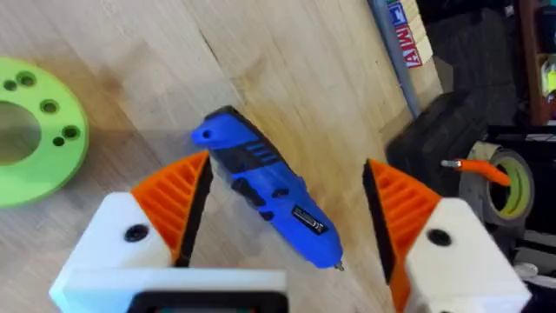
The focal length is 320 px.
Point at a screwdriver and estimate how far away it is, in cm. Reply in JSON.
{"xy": [264, 188], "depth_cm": 27.5}
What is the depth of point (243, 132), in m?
0.260
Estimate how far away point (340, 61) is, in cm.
36.9
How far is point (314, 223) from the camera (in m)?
0.301
